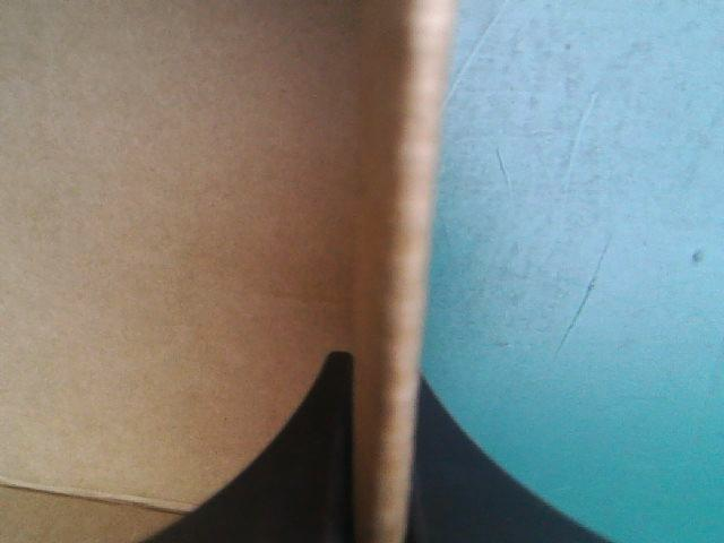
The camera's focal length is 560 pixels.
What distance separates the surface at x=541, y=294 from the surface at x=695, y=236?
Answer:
~6 centimetres
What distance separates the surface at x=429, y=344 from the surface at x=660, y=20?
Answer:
~13 centimetres
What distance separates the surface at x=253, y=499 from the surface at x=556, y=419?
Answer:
~17 centimetres
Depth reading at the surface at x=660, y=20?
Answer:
18 centimetres or so.
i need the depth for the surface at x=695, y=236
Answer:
The surface at x=695, y=236 sits about 20 centimetres away.
